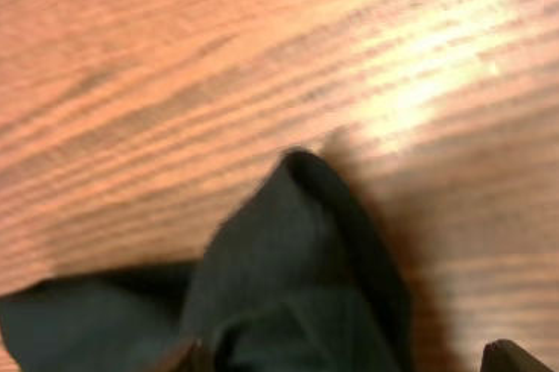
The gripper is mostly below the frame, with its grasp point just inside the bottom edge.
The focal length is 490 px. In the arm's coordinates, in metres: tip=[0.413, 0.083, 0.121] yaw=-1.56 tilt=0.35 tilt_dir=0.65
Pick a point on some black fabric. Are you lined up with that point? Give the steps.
Black fabric: at (290, 299)
Spot straight below the gripper: (407, 221)
Error right in the image ~ -0.035 m
Error up in the image ~ -0.018 m
Image right, in the arm's axes = (cos(yaw), sin(yaw)) = (cos(-1.56), sin(-1.56)) = (0.011, -1.000)
Image up, in the arm's axes = (-sin(yaw), cos(yaw)) = (1.000, 0.011)
Move = error right * image right + error up * image up = -0.035 * (0.011, -1.000) + (-0.018) * (1.000, 0.011) = (-0.018, 0.035) m
Goal = tip + move = (0.413, 0.083) + (-0.018, 0.035) = (0.395, 0.118) m
Length of the move = sqrt((-0.018)**2 + 0.035**2) = 0.039 m
Lined up (within 0.02 m)? 0.039 >= 0.02, so no
